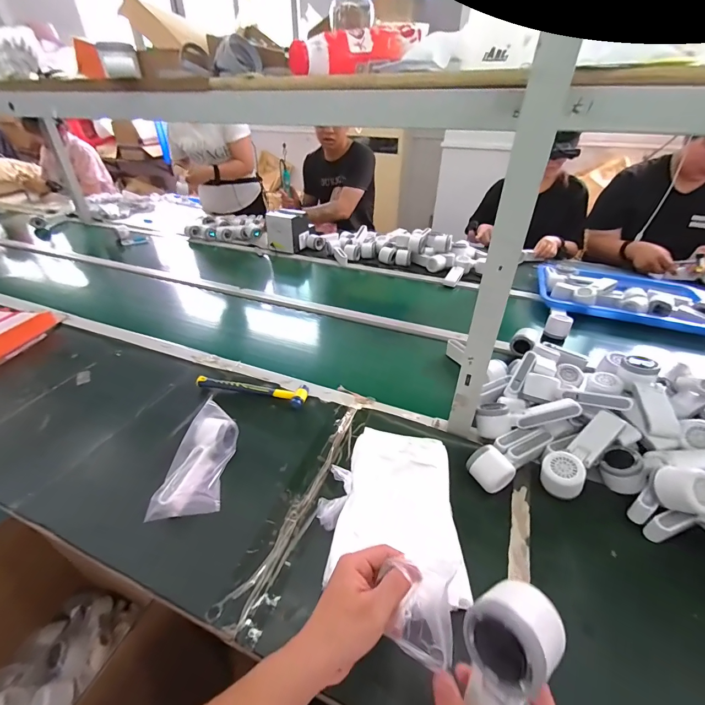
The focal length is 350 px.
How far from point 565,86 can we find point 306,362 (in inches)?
55.40

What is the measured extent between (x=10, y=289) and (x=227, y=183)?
3.325 ft

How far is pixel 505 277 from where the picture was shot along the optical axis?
46.8 cm

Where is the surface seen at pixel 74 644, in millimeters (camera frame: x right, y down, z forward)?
(-576, 606, 722)

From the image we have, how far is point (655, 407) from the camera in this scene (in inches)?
22.97

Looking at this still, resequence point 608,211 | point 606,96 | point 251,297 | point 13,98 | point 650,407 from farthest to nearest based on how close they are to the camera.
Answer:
point 608,211, point 251,297, point 13,98, point 650,407, point 606,96

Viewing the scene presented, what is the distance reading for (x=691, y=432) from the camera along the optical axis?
0.562 metres

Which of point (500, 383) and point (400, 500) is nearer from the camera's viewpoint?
point (400, 500)

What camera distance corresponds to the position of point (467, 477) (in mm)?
559

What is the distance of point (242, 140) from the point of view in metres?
1.696

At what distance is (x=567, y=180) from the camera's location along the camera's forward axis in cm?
142.3

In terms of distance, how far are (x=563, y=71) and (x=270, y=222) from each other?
1.191m

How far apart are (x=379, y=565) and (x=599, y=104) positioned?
1.737 ft

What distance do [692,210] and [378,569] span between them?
1.900 metres

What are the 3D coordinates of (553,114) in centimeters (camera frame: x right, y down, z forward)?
(21.2, -25.0, 36.7)

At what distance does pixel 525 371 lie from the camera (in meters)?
0.690

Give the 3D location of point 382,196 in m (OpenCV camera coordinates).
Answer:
(0.232, -1.209, 2.697)

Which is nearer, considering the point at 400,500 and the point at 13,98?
the point at 400,500

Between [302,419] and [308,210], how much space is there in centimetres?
115.0

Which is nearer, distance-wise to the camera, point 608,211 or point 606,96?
point 606,96

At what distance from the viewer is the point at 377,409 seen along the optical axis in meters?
0.707

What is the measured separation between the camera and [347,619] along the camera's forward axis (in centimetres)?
30.8

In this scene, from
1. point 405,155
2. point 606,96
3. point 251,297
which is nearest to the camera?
point 606,96
